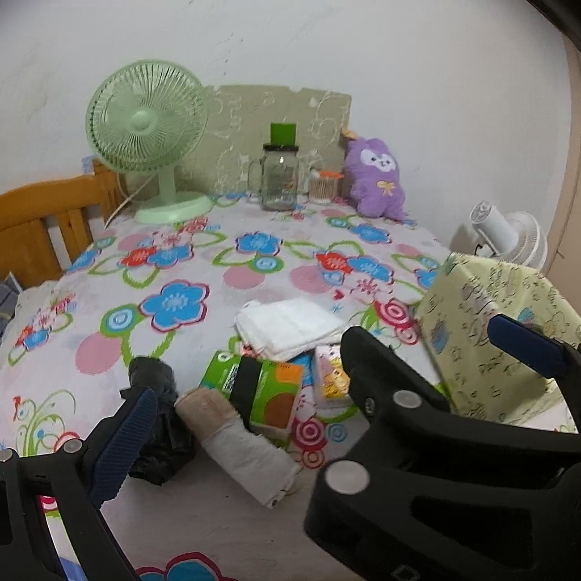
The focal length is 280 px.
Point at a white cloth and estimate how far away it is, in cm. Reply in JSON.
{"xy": [281, 330], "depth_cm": 23.0}
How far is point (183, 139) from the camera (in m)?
0.38
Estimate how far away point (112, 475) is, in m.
0.07
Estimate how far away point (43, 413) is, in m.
0.18
